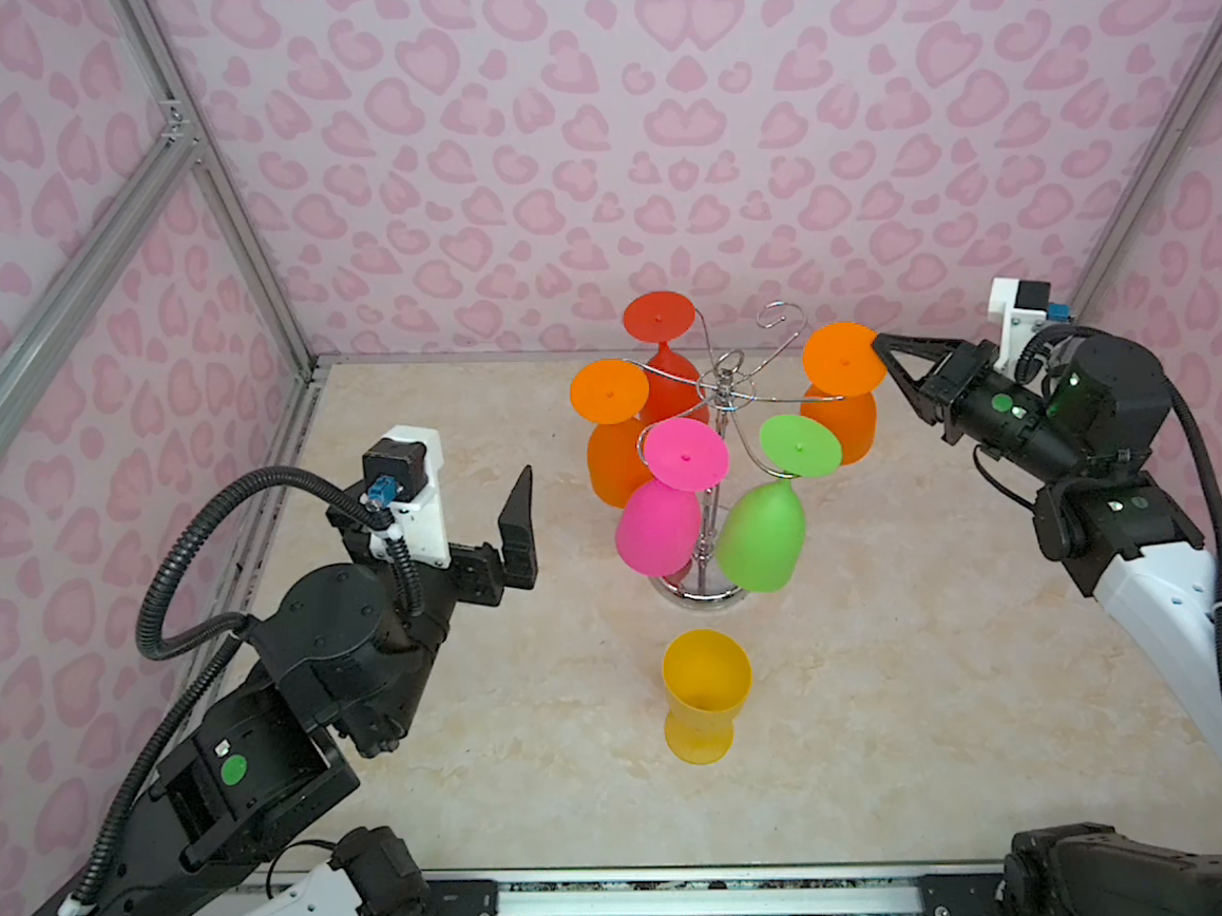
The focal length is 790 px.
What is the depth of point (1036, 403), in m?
0.623
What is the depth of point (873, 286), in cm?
117.4
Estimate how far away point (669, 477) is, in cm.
67.3
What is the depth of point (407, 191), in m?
1.044
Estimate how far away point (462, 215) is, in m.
1.076
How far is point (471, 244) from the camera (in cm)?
110.9
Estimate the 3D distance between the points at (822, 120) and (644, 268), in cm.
31.3
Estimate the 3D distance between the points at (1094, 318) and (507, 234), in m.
0.878
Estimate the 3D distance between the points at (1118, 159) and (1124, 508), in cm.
67.0
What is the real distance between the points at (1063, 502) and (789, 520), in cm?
24.1
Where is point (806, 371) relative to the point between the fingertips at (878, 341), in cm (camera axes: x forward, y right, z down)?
-0.7, -6.6, 2.8
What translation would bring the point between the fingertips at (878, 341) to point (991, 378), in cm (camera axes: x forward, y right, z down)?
-7.0, 7.1, 3.7
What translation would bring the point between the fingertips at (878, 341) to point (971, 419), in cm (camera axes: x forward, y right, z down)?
-7.0, 5.5, 7.1
